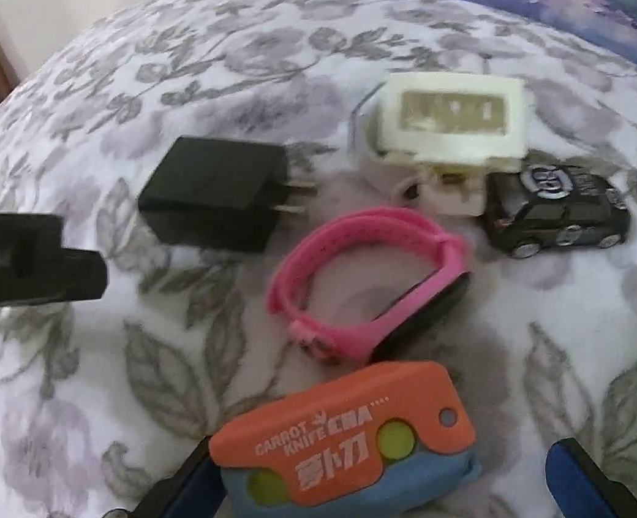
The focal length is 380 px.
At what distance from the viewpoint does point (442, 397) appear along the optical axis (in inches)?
3.50

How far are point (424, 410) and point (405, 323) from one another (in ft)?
0.09

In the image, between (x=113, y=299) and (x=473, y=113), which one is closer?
(x=473, y=113)

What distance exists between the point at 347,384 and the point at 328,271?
2.08 inches

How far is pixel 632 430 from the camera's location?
8.9cm

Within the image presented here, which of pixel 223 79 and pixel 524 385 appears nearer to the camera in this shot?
pixel 524 385

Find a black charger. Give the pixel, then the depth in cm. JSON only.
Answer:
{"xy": [218, 202], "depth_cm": 13.1}

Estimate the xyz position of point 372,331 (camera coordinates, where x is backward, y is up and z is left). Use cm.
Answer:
(-10.6, -2.1, -1.5)

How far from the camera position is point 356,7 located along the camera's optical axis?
0.28m

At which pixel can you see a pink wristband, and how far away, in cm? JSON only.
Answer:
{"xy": [373, 289], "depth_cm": 13.3}

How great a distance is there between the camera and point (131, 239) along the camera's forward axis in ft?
0.55

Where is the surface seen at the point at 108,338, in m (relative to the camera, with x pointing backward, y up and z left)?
(-0.140, -0.028, 0.090)

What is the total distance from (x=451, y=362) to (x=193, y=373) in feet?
0.30

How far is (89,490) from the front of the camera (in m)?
0.11

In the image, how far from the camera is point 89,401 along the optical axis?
0.417ft

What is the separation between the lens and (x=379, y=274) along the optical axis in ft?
0.45

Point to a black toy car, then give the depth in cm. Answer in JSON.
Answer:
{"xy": [560, 216], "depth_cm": 11.6}

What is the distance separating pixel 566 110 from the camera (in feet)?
0.55

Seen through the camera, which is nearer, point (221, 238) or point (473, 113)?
point (473, 113)

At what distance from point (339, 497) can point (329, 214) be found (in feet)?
0.35
